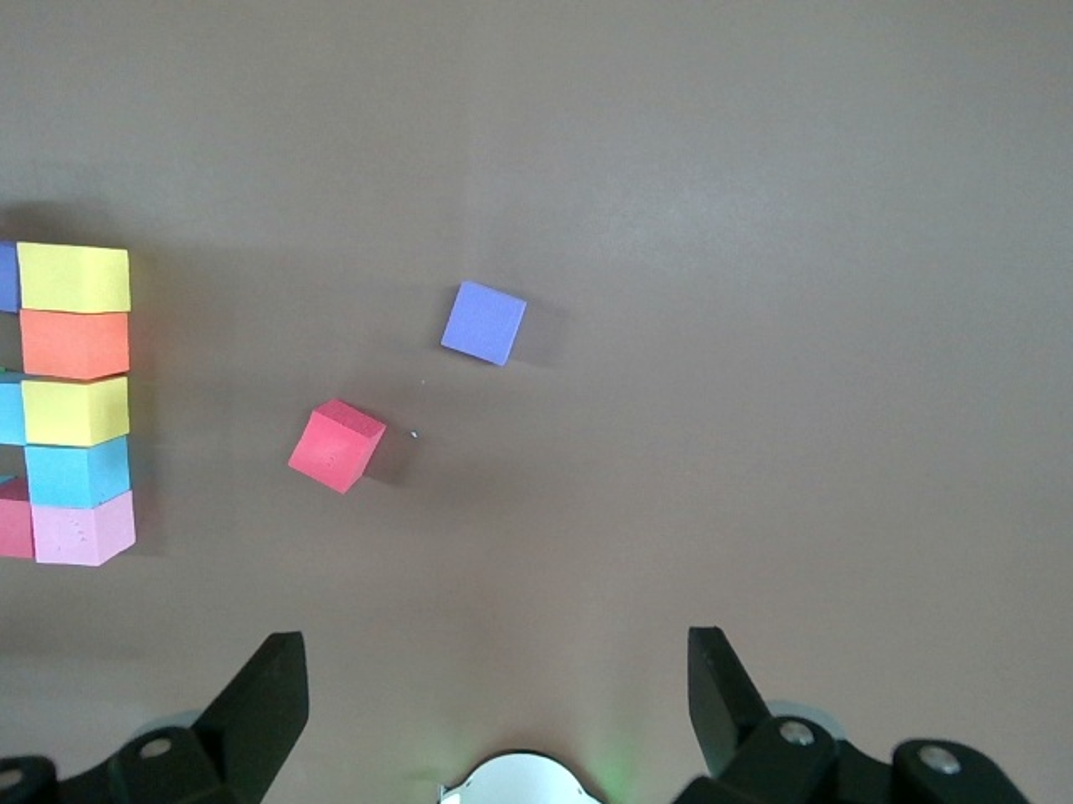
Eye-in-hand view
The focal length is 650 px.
Operator: From where this photo was taken, how far away is the orange block at (x=64, y=344) (m)? Reply in plain English.
Robot: 0.593 meters from the camera.
Operator: I'm about to grab the yellow block at (x=61, y=277). How wide is it (m)? Reply in plain English.
Robot: Approximately 0.057 meters.
Operator: Please check if the violet-looking cube at (x=487, y=314)'s width goes beyond 0.05 meters. Reply YES or NO.
Robot: YES
